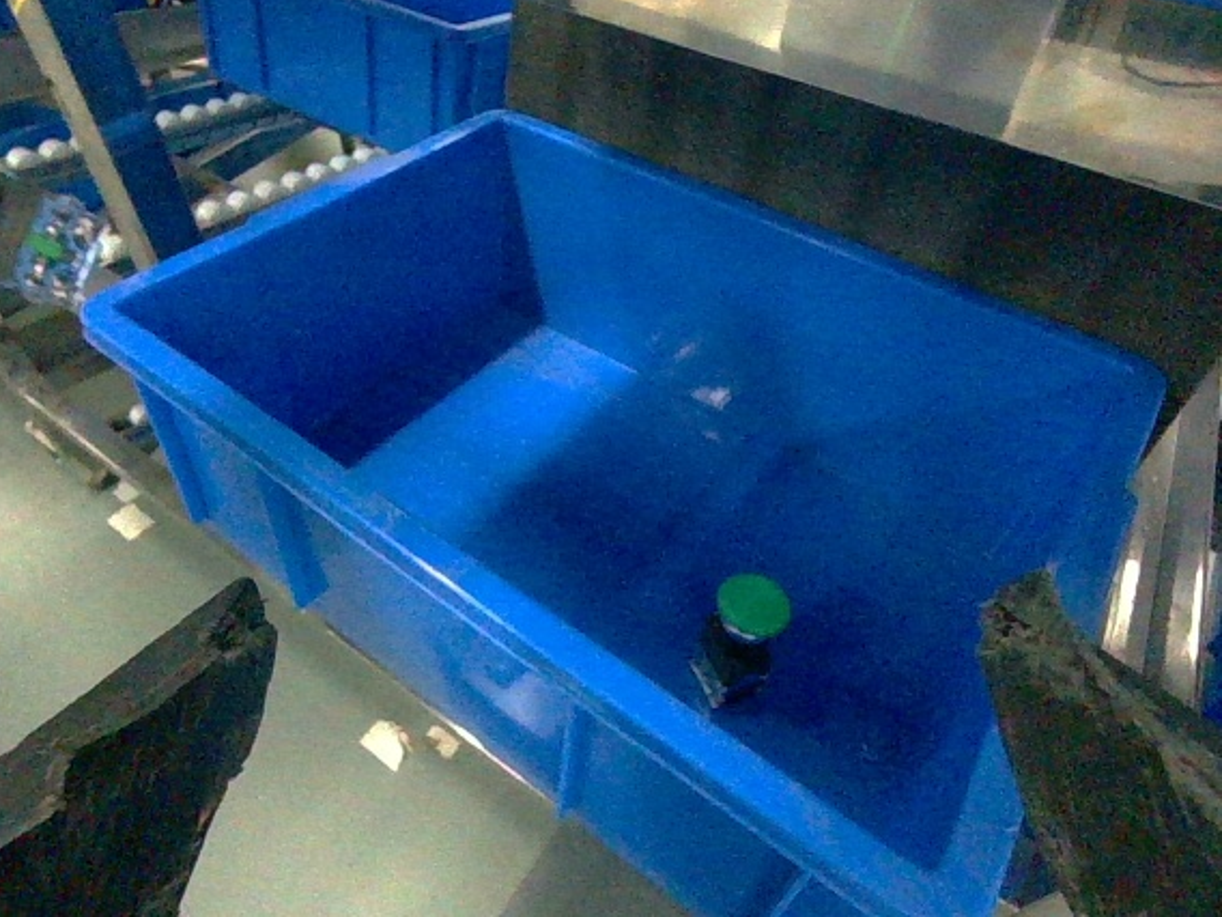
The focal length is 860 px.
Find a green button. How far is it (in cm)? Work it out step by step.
Location: (756, 605)
Endpoints: (719, 607), (790, 607)
Apparent size = 790 - 719 = 71 px
True size: about 3.5 cm
Distance = focal length * true size / apparent size = 860 * 3.5 / 71 = 42.4 cm
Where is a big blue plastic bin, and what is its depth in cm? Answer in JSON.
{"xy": [513, 388], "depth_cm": 65.9}
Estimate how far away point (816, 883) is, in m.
0.299
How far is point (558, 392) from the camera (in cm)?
65.8
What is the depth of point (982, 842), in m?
0.270
